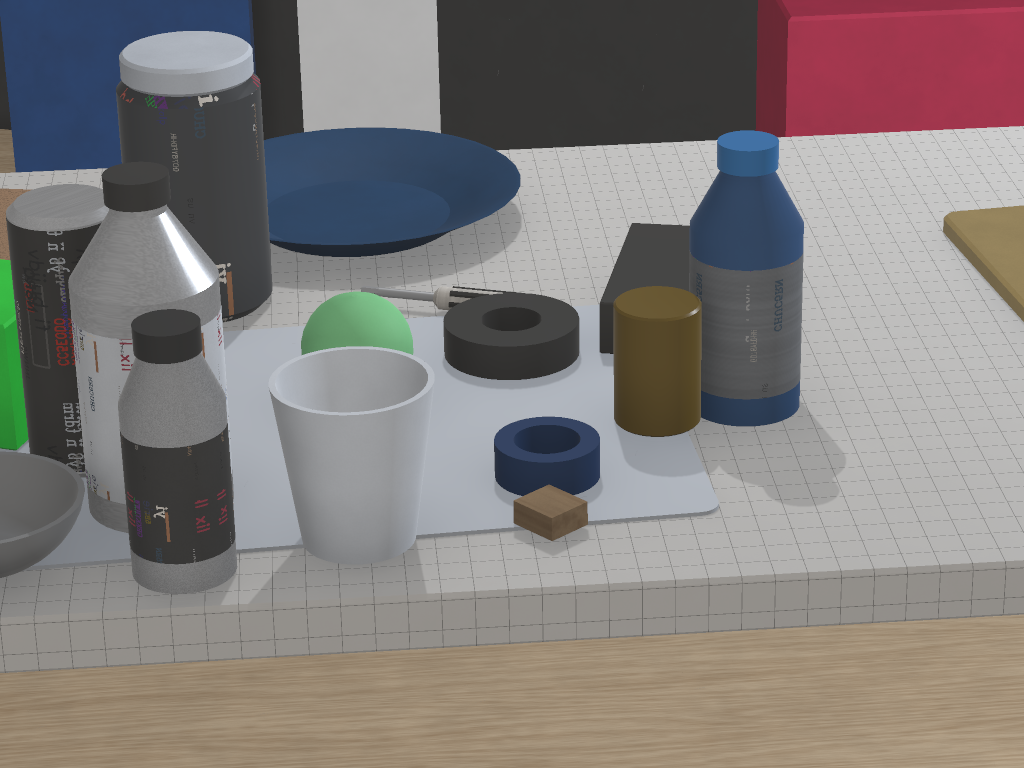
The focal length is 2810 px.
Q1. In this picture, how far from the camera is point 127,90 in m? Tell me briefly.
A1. Depth: 1.49 m.

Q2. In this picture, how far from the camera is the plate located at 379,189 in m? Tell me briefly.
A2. Depth: 1.70 m.

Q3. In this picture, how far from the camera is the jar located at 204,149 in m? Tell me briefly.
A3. Depth: 1.48 m.

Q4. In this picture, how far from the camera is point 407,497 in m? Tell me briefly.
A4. Depth: 1.26 m.

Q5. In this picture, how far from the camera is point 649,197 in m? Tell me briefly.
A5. Depth: 1.69 m.

